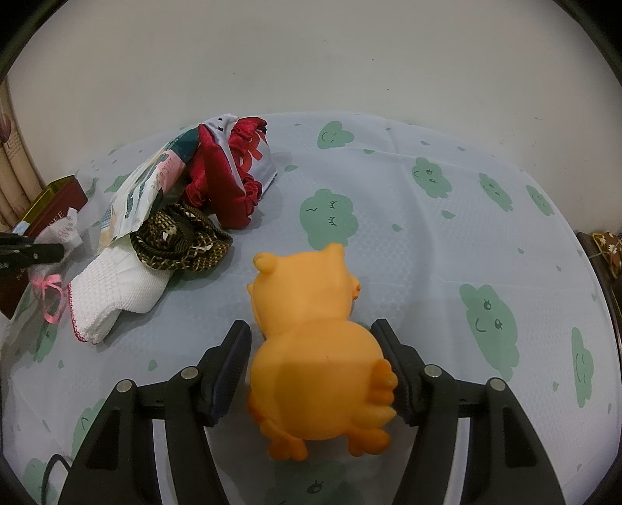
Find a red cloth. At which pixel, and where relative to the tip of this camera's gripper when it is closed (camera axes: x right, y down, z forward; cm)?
(230,175), offset (-5.2, -8.8, 1.2)

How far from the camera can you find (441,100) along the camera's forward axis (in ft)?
0.845

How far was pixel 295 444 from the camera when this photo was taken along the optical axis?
64 millimetres

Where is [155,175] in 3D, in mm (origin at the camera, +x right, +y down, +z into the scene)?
(-107, -57, 134)

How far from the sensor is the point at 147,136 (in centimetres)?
32.7

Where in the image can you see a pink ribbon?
[49,296]

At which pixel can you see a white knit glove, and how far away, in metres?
(117, 292), 0.106 metres

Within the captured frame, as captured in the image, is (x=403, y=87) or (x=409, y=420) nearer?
(x=409, y=420)

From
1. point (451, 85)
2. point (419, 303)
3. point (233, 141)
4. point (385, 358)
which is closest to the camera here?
point (385, 358)

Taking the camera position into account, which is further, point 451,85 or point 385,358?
point 451,85

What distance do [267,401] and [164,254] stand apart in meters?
0.102

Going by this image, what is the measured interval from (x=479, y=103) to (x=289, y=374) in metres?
0.418

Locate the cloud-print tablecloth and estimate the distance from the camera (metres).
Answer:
(448, 241), 0.157 metres

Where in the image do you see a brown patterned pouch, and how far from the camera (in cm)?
(183,241), 13.0 cm

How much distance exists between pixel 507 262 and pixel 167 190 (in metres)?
0.263

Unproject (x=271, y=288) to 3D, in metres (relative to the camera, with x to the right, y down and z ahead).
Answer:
(-0.014, 0.012, 0.087)

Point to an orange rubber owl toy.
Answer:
(311, 350)

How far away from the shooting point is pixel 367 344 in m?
0.078

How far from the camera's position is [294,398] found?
0.068 meters

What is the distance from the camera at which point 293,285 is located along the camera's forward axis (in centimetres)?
8.7

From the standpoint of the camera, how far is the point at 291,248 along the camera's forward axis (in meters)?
0.158

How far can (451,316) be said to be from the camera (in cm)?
11.9

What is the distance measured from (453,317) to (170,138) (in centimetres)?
43.6
